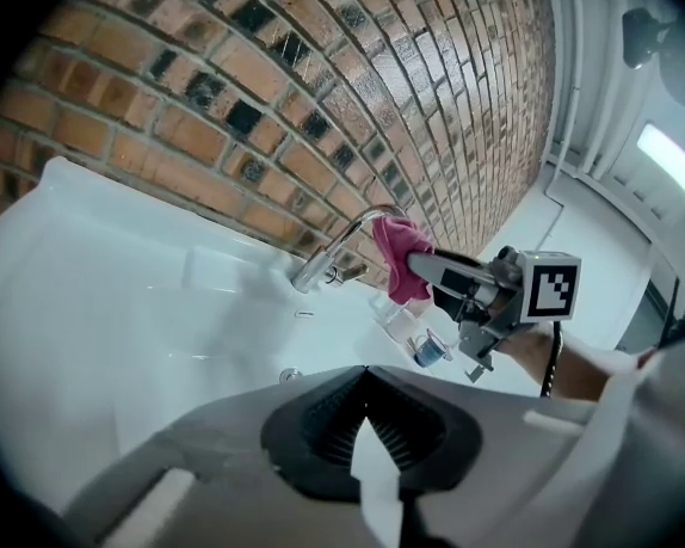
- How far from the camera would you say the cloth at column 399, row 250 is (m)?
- About 0.209 meters.
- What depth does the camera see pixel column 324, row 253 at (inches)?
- Depth: 14.3 inches.
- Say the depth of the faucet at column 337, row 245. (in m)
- I'd estimate 0.362 meters.
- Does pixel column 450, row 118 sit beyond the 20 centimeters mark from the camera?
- Yes
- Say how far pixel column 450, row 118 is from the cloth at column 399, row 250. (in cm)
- approx 44.5 centimeters
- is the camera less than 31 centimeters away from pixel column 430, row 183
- No
